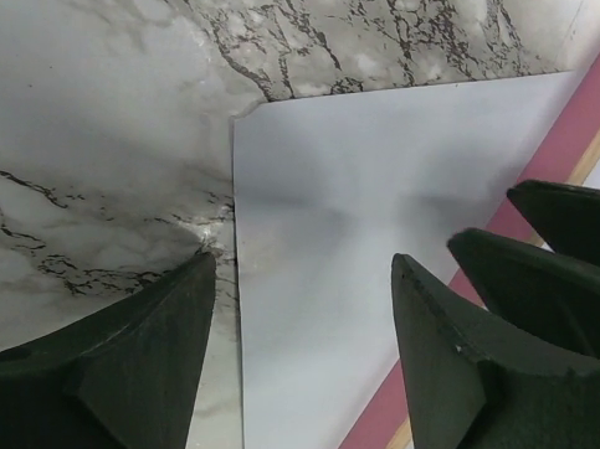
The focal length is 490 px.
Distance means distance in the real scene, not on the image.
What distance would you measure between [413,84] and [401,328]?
0.283ft

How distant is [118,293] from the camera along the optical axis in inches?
5.66

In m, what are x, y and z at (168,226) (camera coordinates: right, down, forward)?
(-0.038, 0.000, 0.143)

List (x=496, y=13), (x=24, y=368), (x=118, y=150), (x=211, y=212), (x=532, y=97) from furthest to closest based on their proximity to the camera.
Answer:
1. (x=532, y=97)
2. (x=496, y=13)
3. (x=211, y=212)
4. (x=118, y=150)
5. (x=24, y=368)

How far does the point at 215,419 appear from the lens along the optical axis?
187mm

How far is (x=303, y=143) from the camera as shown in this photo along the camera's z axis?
0.505 ft

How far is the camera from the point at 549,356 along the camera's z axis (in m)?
0.07

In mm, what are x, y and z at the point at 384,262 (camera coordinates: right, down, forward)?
(35, 15, 198)

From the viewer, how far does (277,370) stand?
0.633 feet

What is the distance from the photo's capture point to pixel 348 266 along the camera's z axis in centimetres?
18.8

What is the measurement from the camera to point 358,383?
22.5 cm

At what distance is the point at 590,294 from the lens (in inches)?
5.18

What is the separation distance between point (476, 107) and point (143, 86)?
128 millimetres

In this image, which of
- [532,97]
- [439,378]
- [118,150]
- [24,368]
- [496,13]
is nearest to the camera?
[24,368]

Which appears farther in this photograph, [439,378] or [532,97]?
[532,97]

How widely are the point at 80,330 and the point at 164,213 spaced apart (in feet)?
0.18

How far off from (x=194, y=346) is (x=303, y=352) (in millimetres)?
76

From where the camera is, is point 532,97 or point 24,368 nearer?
point 24,368

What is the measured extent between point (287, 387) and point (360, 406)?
0.170 feet

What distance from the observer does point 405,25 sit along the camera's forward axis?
154 millimetres

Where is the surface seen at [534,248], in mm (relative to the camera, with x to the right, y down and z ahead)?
(72, 7, 146)

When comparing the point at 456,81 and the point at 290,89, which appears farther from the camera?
the point at 456,81

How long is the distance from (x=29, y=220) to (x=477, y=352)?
10.8cm
